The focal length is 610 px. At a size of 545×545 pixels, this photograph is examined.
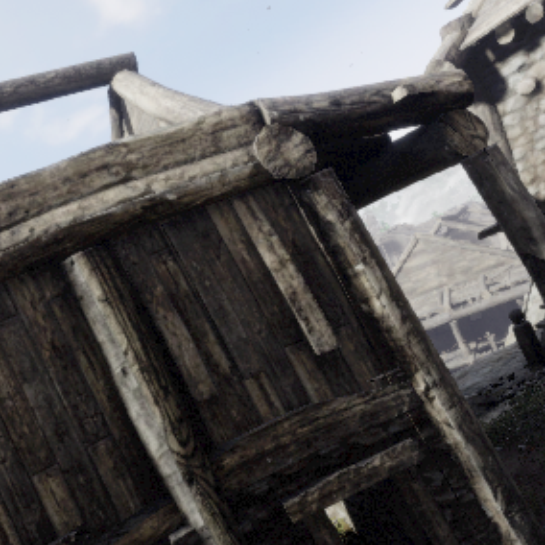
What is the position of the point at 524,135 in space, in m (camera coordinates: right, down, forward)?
(3.94, -2.17, 10.14)

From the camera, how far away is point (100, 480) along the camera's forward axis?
4960 millimetres

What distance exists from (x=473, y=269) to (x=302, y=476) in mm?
28900

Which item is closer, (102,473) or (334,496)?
(102,473)

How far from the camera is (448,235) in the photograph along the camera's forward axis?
46.4 metres

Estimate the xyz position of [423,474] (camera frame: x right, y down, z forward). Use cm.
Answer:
(137, 188, 586)

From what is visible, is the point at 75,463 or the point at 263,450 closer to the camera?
the point at 75,463

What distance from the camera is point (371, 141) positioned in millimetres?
8032

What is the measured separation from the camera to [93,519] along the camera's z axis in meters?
4.89

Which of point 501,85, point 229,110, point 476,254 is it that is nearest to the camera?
point 229,110

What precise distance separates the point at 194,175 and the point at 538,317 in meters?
15.9

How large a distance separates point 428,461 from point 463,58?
22.1 ft

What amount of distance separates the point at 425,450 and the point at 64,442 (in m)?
3.29

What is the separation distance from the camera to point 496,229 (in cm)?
1081

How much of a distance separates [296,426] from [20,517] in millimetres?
2413

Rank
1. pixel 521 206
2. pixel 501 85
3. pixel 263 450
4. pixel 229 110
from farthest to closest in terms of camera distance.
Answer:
pixel 501 85
pixel 521 206
pixel 229 110
pixel 263 450

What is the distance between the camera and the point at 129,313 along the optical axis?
5.17 meters

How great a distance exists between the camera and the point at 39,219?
202 inches

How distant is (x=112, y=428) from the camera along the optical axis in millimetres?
5058

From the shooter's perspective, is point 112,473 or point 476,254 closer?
point 112,473

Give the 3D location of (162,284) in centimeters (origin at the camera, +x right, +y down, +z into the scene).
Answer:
(-100, 11, 538)

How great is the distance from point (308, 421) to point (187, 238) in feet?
6.46

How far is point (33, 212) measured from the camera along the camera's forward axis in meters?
5.16
